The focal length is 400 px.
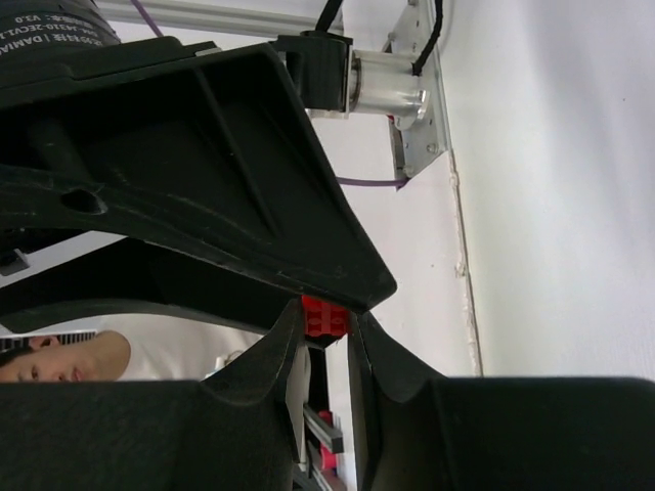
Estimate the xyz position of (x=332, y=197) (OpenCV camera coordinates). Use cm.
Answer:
(-0.1, -1.5, 11.4)

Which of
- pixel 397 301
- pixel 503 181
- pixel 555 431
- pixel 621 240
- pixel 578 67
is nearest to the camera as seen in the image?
pixel 555 431

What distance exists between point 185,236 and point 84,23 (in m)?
0.088

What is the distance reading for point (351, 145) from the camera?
708mm

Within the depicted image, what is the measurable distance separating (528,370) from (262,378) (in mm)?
292

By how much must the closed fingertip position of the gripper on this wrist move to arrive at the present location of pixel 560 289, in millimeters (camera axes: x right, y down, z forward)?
(160, 6, 130)

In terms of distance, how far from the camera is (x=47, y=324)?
0.146 m

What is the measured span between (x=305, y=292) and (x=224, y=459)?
0.059 metres

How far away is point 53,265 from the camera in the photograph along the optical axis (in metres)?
0.138

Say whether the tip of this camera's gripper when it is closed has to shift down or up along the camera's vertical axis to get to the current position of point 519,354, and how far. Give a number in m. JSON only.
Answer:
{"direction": "down", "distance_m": 0.061}

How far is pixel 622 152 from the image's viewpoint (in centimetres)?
23.1

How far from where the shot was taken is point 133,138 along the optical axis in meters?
0.104

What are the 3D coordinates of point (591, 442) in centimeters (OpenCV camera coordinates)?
(2.0, 1.5, 3.1)

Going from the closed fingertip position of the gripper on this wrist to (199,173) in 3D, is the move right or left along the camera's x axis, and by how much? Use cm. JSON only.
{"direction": "left", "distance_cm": 3.3}

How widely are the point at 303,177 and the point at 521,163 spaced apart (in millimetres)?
254

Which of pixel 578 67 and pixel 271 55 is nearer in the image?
pixel 271 55

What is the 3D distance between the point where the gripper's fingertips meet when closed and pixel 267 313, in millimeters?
24

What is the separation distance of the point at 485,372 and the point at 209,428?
0.366 meters

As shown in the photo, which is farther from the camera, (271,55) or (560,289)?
(560,289)

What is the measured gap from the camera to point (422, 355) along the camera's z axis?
472mm

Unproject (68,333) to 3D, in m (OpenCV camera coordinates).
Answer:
(-0.640, 0.200, 0.955)

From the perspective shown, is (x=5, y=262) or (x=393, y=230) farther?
(x=393, y=230)

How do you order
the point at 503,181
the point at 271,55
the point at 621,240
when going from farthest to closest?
the point at 503,181
the point at 621,240
the point at 271,55

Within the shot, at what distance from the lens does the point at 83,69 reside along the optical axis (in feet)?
0.323

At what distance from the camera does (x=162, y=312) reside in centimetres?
15.1

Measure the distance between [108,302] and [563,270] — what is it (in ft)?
0.893

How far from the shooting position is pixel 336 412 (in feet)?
2.809
